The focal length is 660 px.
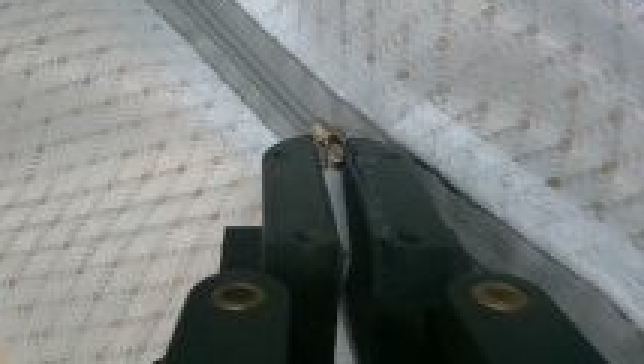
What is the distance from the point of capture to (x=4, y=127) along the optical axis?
0.455 ft

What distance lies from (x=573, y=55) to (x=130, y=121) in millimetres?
85

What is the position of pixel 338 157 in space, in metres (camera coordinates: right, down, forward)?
(0.002, -0.004, 0.101)

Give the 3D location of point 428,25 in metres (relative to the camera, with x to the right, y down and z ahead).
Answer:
(0.019, -0.028, 0.117)

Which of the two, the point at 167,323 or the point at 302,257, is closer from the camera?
the point at 302,257

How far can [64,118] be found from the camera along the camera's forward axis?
0.448 ft

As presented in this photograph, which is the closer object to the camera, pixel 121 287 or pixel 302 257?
pixel 302 257

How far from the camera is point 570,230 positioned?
4.04 inches

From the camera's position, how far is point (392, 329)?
0.073 metres

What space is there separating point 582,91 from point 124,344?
0.095 m

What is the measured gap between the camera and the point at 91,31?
0.138 m

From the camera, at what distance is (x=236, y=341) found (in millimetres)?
61

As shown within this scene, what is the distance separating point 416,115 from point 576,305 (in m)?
0.038

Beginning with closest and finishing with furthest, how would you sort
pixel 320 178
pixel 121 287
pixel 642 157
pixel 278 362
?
1. pixel 278 362
2. pixel 320 178
3. pixel 642 157
4. pixel 121 287

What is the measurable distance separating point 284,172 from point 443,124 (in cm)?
3.9

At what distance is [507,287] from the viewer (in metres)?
0.070

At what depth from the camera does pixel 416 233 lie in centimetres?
7.5

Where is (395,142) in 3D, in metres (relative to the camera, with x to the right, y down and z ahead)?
(0.012, -0.006, 0.108)

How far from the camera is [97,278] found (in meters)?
0.131

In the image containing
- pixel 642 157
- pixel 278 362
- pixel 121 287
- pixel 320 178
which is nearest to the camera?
pixel 278 362

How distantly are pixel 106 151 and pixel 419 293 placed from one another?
86mm

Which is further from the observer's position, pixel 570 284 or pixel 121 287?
pixel 121 287

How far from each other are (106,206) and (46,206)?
0.047ft
